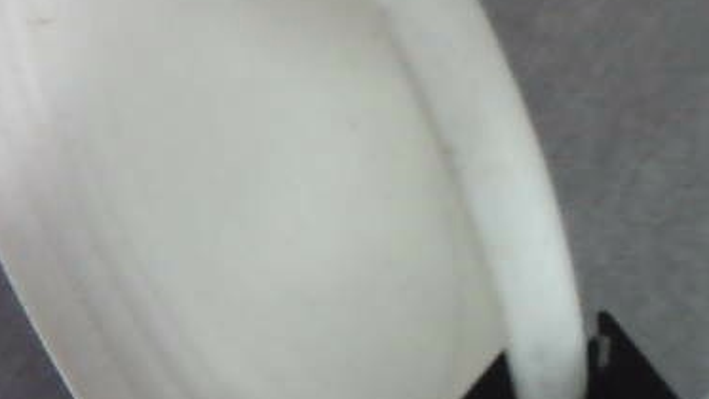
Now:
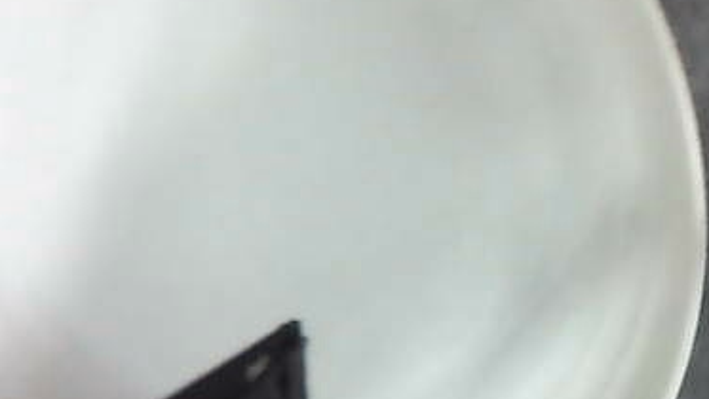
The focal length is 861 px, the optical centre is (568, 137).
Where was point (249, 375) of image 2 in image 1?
on the gripper
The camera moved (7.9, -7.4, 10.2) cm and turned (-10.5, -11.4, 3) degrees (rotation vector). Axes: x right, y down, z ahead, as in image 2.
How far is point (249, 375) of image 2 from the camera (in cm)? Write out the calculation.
Match in image 1: it moves with the camera, so can't triangulate
Estimated depth ~ 10.5 cm
